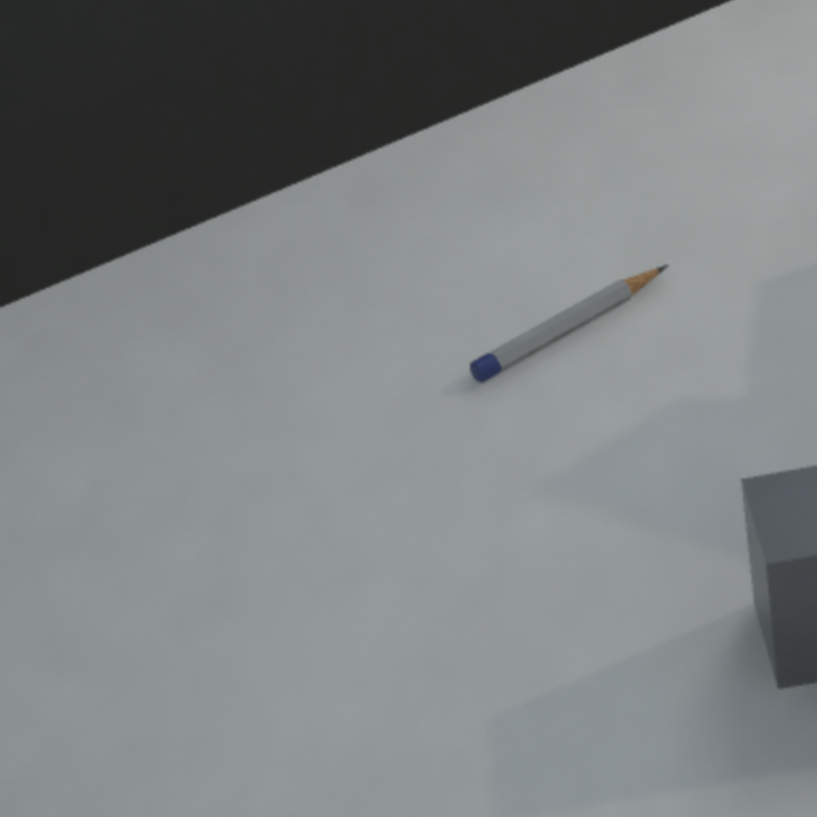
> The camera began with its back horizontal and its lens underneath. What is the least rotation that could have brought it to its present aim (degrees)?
52
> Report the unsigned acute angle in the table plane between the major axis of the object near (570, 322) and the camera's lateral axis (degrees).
31
